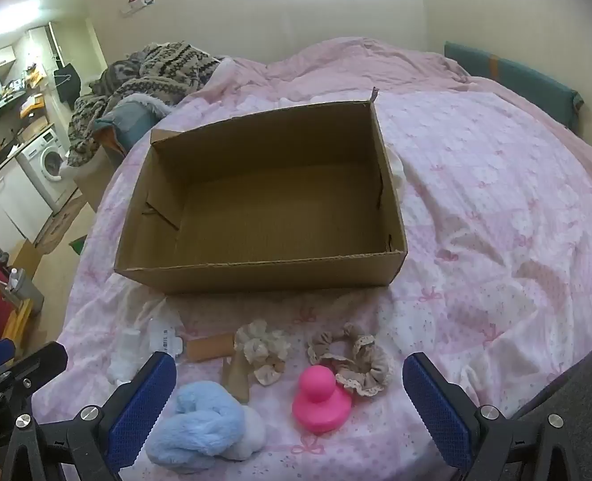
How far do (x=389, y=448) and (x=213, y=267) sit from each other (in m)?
0.200

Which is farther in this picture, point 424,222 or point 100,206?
point 100,206

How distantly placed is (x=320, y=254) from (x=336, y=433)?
0.192m

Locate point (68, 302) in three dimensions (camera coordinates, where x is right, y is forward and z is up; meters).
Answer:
(-0.388, 0.337, -0.090)

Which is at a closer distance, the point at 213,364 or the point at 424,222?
the point at 213,364

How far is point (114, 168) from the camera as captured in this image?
600 mm

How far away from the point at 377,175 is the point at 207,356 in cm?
26.3

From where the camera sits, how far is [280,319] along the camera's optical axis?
10.45 inches

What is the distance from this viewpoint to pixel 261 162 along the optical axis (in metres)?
0.365

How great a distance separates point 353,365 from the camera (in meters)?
0.204

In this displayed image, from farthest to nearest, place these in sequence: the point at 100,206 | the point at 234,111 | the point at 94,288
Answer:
the point at 234,111 → the point at 100,206 → the point at 94,288

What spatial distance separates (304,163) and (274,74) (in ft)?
4.114

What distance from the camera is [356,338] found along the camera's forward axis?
0.723ft

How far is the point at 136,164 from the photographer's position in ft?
1.690

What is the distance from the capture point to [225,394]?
0.178m

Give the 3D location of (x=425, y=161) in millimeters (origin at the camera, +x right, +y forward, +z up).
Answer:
(227, 435, 146)

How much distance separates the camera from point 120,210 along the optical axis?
439 millimetres

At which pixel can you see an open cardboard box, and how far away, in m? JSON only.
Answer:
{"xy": [249, 276], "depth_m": 0.246}
